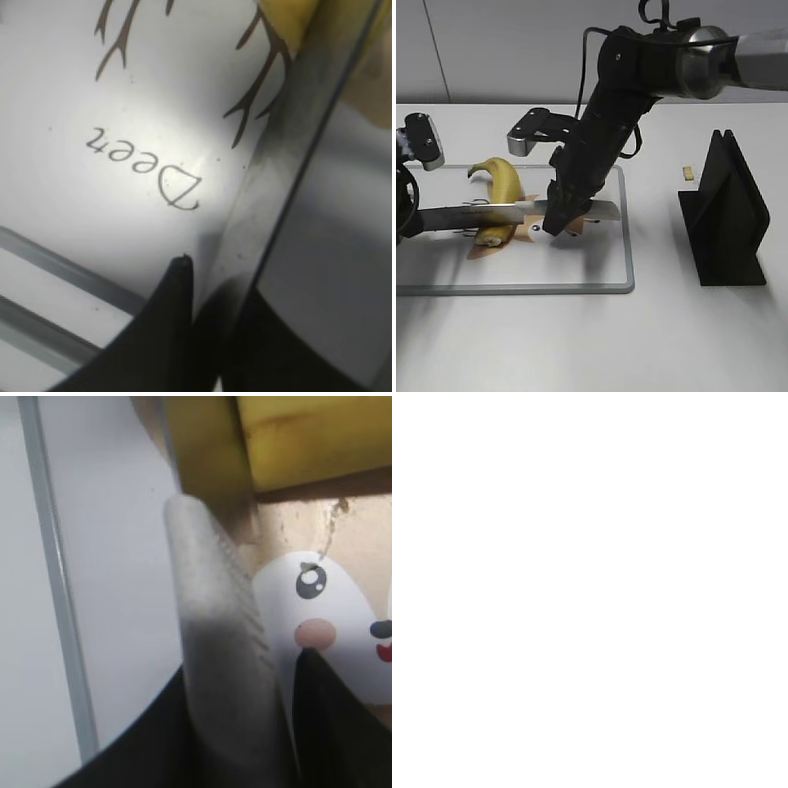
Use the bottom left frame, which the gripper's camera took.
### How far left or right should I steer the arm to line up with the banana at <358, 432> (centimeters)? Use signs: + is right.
+2.6

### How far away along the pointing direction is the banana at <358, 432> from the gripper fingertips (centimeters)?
1.7

